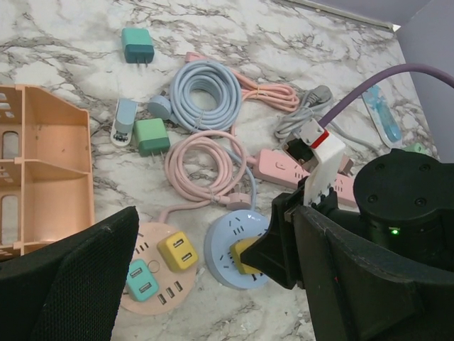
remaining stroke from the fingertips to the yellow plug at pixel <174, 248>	7 cm.
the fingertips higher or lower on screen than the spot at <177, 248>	Higher.
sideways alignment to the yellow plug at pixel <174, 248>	5 cm left.
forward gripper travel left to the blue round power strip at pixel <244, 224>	14 cm.
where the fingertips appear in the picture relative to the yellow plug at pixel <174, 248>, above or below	Above.
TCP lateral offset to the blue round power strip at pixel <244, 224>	3 cm right.
